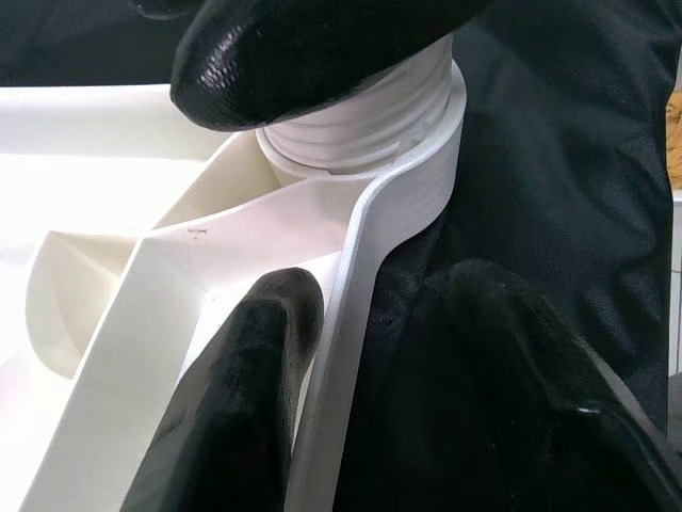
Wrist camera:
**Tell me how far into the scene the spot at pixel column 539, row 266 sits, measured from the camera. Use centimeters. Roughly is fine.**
About 12 cm.

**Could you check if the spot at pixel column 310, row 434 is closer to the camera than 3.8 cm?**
no

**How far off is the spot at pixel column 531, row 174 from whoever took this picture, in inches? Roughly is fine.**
It's about 5 in away.

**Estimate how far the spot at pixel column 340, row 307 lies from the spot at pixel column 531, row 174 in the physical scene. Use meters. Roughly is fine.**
Roughly 0.08 m in a straight line.

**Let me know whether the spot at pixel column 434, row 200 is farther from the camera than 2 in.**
yes

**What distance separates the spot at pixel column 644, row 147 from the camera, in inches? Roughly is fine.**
Somewhere near 5 in.

